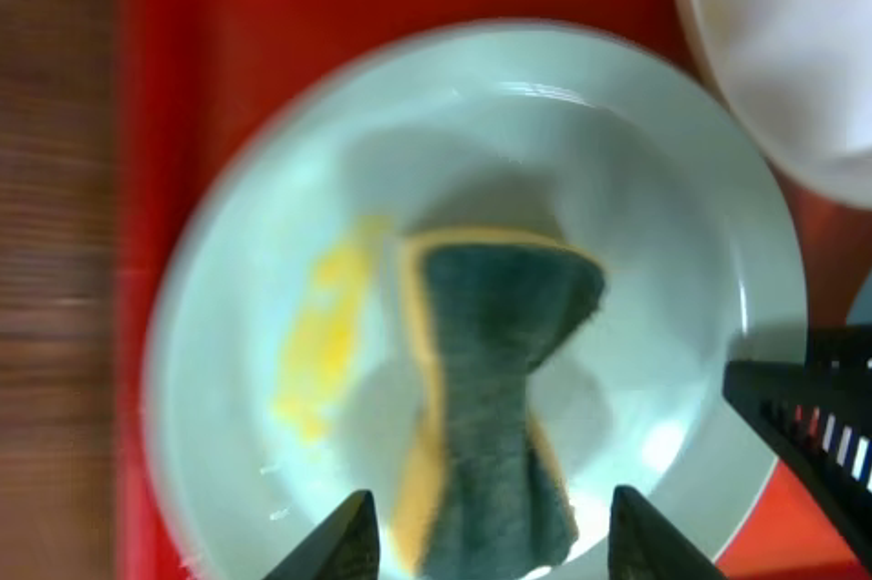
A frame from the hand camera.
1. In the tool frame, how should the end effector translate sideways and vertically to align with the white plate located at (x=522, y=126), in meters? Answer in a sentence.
The alignment correction needed for the white plate located at (x=522, y=126) in the gripper's own frame is 0.008 m to the right and 0.046 m up.
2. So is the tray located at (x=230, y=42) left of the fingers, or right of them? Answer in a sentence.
To bring the tool in line with the tray located at (x=230, y=42), nudge it left.
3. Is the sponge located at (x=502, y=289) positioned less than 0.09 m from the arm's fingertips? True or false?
true
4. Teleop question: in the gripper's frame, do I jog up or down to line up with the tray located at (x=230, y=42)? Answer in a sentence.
In the end effector's frame, the vertical direction toward the tray located at (x=230, y=42) is up.
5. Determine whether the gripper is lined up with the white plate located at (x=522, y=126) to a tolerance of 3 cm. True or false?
false
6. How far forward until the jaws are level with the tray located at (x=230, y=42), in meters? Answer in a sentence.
Along where the gripper points, the separation between its tips and the tray located at (x=230, y=42) is 0.082 m.
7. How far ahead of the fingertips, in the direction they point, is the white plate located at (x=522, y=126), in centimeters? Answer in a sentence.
In the pointing direction, the distance still to close between the jaws and the white plate located at (x=522, y=126) is 10.0 cm.
